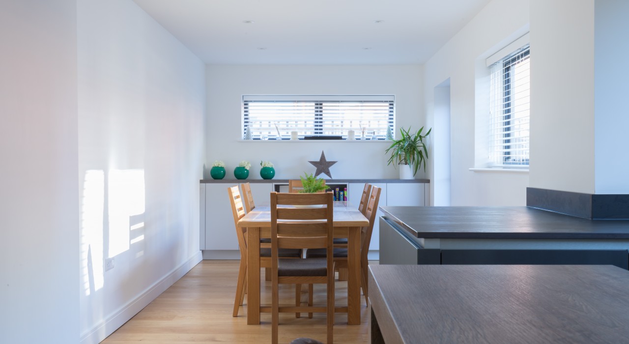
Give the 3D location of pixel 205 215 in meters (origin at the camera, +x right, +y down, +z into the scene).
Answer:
(-1.36, 0.54, 5.22)

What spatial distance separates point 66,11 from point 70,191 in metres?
0.94

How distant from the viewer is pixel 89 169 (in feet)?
8.89

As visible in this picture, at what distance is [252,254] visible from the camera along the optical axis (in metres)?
2.92

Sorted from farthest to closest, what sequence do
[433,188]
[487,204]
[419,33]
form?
[433,188] > [419,33] > [487,204]

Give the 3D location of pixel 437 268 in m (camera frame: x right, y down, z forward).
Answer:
(0.25, 0.20, 0.86)

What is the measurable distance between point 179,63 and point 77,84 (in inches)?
84.0

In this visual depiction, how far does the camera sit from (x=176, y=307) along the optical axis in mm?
3439

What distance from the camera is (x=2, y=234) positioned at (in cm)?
174

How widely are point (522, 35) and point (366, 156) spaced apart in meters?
2.85

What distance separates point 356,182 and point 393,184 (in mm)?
465

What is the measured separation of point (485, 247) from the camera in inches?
52.7

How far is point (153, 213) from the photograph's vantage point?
3740mm

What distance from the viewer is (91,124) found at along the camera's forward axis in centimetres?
274

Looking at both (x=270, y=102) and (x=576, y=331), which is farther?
(x=270, y=102)

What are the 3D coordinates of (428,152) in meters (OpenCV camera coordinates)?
(1.44, -0.25, 5.28)

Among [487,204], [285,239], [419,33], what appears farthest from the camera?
[419,33]

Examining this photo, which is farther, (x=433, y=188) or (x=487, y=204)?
(x=433, y=188)

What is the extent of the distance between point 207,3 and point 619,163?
9.78 feet

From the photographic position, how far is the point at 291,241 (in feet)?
8.91

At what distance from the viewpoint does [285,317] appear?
3.19 m

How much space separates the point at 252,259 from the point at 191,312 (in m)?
0.83

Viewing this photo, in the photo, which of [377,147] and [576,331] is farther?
[377,147]
